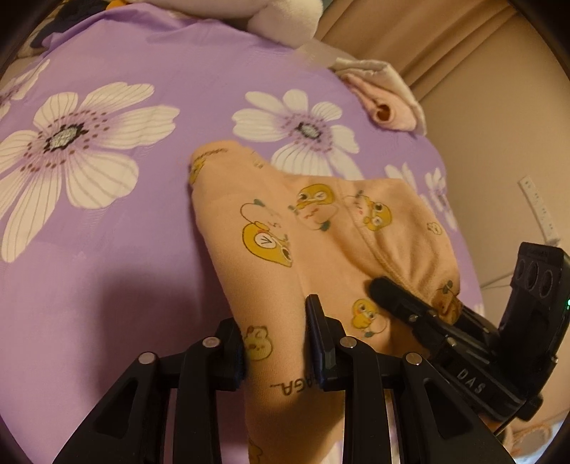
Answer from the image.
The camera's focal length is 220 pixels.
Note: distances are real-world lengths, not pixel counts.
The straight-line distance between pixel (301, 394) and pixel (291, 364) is 1.5 centimeters.
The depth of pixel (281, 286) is 10.0 centimeters.
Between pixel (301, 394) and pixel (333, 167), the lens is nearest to pixel (301, 394).
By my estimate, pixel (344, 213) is 17.4 centimeters from the camera.
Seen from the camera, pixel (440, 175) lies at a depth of 63.2 centimeters.
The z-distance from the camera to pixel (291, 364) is 8.0 centimeters.
